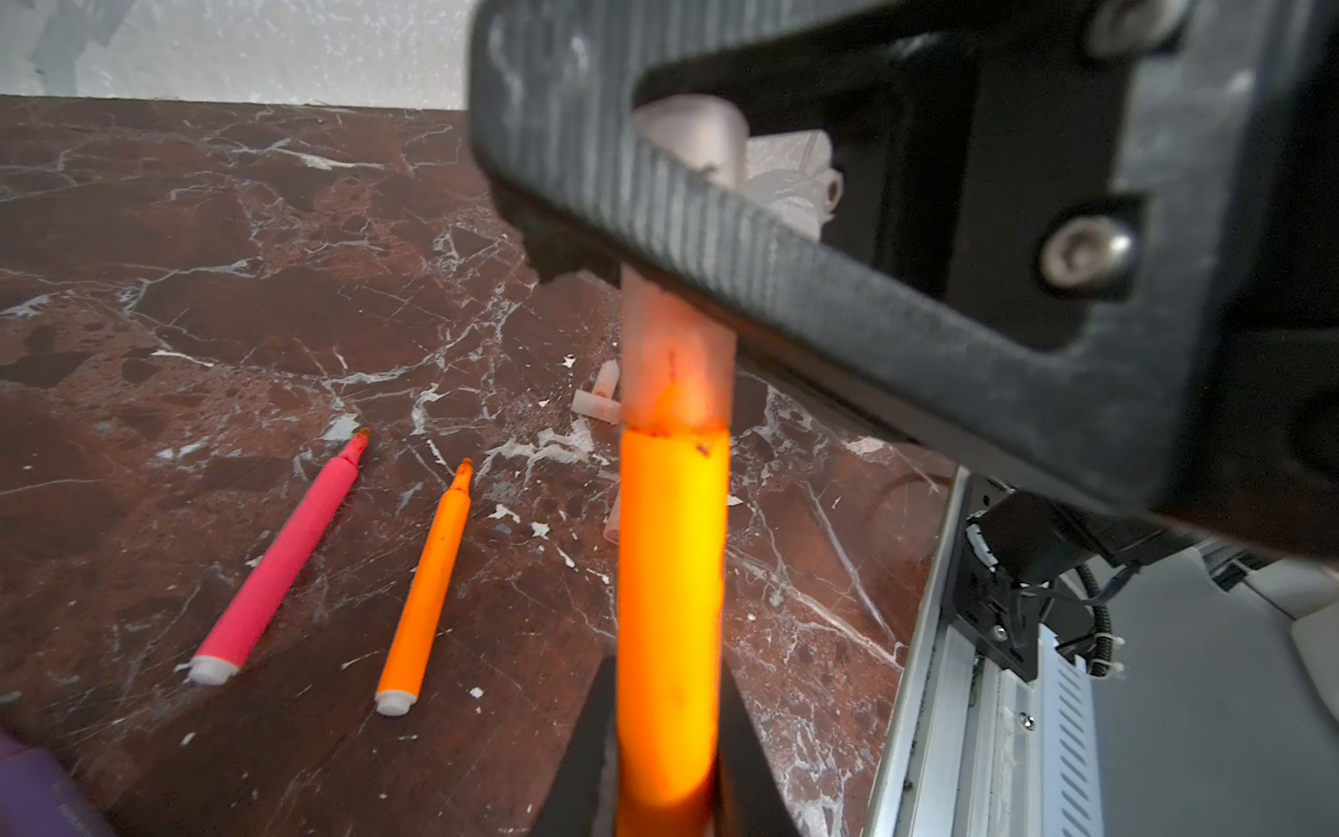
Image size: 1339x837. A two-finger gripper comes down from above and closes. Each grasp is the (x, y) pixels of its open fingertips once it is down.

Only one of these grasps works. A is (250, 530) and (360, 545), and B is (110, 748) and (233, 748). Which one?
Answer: A

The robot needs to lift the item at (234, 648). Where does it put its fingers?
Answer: [[266, 527], [347, 545]]

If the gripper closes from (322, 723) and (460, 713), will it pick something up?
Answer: No

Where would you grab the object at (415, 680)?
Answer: [[396, 561], [475, 572]]

